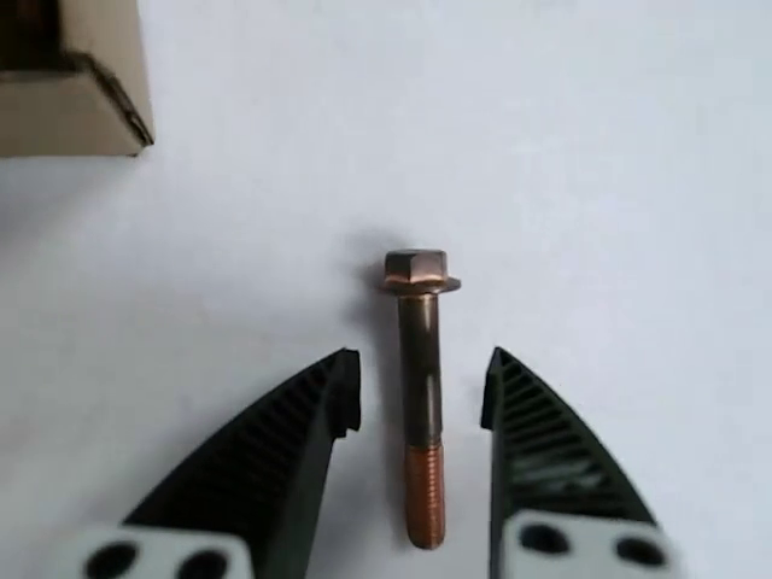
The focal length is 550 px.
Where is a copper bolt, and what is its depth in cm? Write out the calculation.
Location: (419, 398)
Opposite edges: (420, 250), (420, 548)
Apparent size = 548 − 250 = 298 px
Physical size ≈ 6.4 cm
Depth = focal length × physical size / apparent size = 550 × 6.4 / 298 = 11.8 cm
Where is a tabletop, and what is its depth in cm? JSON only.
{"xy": [603, 145], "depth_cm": 12.9}
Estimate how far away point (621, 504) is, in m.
0.08
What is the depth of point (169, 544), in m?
0.07
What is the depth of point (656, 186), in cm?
13.3
